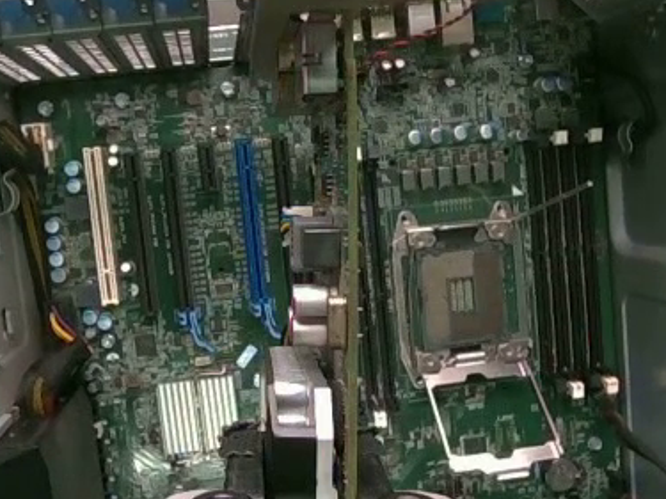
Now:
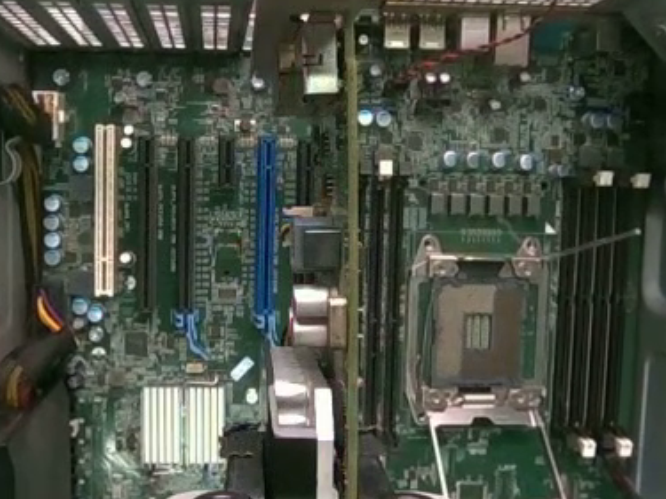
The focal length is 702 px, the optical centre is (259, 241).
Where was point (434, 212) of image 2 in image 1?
[406, 188]
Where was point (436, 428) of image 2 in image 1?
[433, 390]
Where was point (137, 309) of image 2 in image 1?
[143, 314]
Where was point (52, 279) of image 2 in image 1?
[61, 295]
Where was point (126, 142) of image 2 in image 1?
[113, 161]
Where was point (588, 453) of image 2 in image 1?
[578, 395]
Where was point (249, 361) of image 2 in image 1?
[253, 348]
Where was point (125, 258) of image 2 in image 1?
[125, 267]
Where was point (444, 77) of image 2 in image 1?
[399, 62]
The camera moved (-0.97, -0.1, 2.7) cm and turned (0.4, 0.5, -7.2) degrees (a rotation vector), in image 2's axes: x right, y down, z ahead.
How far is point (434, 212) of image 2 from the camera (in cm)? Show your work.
Match in image 1: (406, 188)
Lens distortion: small
With the camera's turn undone = (406, 188) rotated by (-0.4, -0.5, 7.2) degrees = (405, 211)
Disparity in x = 405 − 434 = -29 px
Pixels from centre = 405 − 259 = 146 px
Depth = (focal length × move right − pixels from centre × move ahead) / disparity = (702 × (-0.97) − 146 × 2.7) / (-29) = (-680.94 − 394.2) / (-29) = -1075.14 / (-29) = 37.1 cm
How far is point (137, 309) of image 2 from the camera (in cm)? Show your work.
Match in image 1: (143, 314)
Lens distortion: small
With the camera's turn undone = (143, 314) rotated by (-0.4, -0.5, 7.2) degrees = (128, 304)
Disparity in x = 128 − 137 = -9 px, too small to triangulate
Estimated depth ≈ 36.5 cm
